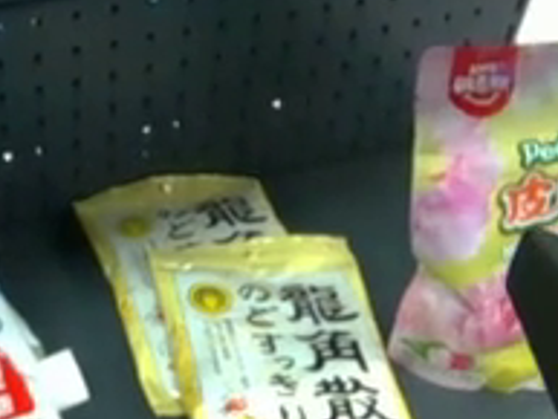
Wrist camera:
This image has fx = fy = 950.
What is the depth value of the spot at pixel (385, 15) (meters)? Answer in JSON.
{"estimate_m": 0.68}
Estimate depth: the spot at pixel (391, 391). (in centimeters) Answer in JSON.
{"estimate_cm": 56}
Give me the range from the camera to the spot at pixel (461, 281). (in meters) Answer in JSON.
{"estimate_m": 0.55}
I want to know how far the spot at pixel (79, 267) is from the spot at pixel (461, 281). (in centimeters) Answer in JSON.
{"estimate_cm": 23}
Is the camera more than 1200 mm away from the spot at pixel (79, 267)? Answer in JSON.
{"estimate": false}
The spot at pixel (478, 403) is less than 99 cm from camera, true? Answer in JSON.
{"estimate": true}
